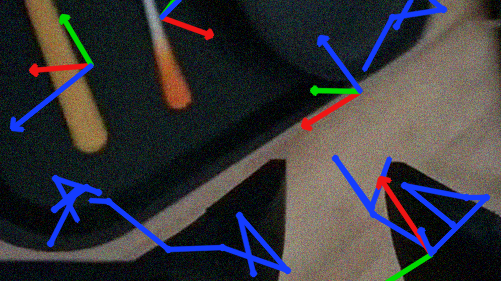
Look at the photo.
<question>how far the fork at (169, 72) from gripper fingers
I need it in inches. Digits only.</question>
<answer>8.5</answer>
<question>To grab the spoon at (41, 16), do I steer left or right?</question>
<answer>left</answer>
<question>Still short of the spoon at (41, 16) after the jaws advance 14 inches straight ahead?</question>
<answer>No.</answer>
